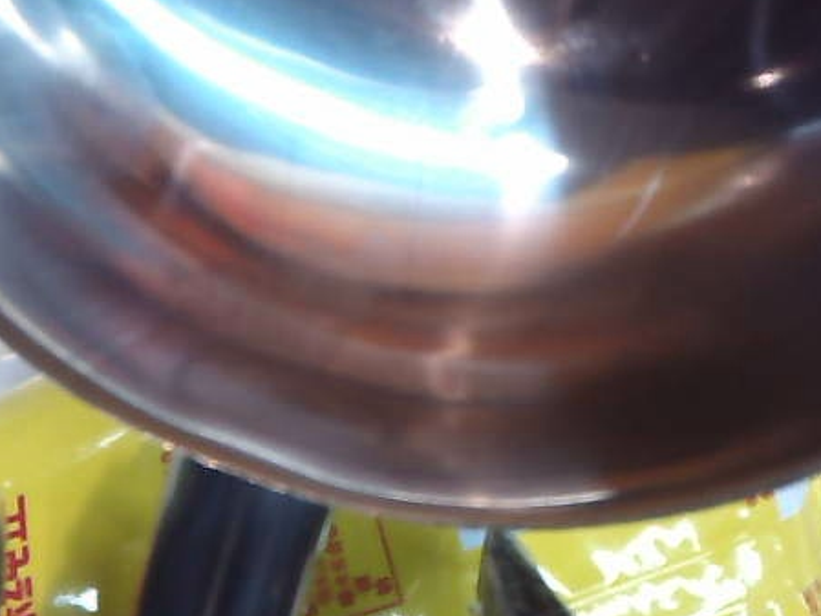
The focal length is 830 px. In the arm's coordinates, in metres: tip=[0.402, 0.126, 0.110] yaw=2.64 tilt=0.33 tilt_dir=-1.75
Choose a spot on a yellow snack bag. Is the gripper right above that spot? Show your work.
Yellow snack bag: pixel (75, 479)
Spot straight below the gripper: (238, 534)
Offset right in the image ≈ -0.033 m
Offset up in the image ≈ -0.013 m, ignoring height (the point only appears above the landing spot because of the viewpoint)
Image right, in the arm's axes = (cos(yaw), sin(yaw)) = (cos(2.64), sin(2.64)) = (-0.877, 0.481)
Image up, in the arm's axes = (-sin(yaw), cos(yaw)) = (-0.481, -0.877)
Move = offset right × image right + offset up × image up = -0.033 × (-0.877, 0.481) + (-0.013) × (-0.481, -0.877) = (0.035, -0.004) m
Goal = tip + move = (0.402, 0.126) + (0.035, -0.004) = (0.437, 0.122) m
Distance to move = √(0.035² + (-0.004)²) = 0.035 m
Lined up (within 0.02 m)? 0.035 ≥ 0.02, so no
